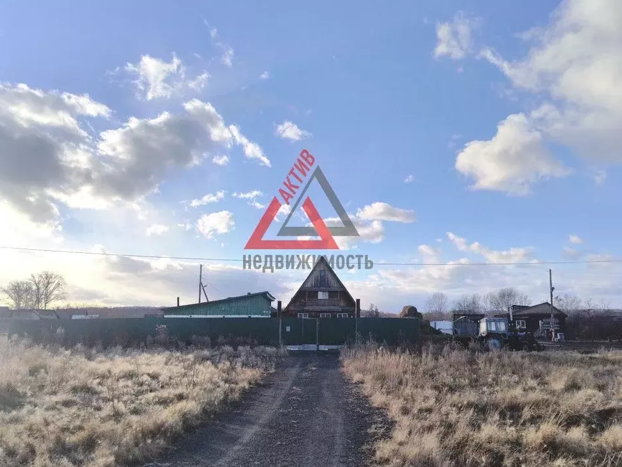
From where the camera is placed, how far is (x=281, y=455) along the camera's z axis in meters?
6.95

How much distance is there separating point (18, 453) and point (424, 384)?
1051 centimetres

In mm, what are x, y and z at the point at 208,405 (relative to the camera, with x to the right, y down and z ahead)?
(-2412, 4076, 9929)

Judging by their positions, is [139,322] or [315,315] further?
[315,315]

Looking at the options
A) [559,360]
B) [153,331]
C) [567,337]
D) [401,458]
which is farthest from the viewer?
[567,337]

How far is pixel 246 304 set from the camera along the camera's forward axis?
1650 inches

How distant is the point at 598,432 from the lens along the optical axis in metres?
8.93

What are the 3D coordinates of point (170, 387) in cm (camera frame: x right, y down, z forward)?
(-397, 438, 1188)

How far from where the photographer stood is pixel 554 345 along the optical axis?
1475 inches

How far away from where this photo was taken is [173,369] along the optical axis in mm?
15231

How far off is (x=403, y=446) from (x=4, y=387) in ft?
30.4

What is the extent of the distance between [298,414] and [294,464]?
11.4ft

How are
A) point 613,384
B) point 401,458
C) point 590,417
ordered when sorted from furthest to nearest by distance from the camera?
1. point 613,384
2. point 590,417
3. point 401,458

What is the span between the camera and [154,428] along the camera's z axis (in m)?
7.68

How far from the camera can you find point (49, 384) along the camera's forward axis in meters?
11.5

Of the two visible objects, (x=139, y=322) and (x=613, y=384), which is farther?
(x=139, y=322)

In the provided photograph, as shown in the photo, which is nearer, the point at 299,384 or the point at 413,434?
the point at 413,434

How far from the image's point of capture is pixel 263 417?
9.70 meters

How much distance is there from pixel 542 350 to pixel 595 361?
27.4 feet

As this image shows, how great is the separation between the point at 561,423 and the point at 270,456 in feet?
21.1

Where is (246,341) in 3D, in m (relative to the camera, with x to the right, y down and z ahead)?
(-4.36, 7.32, 28.50)

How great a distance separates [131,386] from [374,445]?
7.82 meters

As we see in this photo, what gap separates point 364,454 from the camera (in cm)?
710
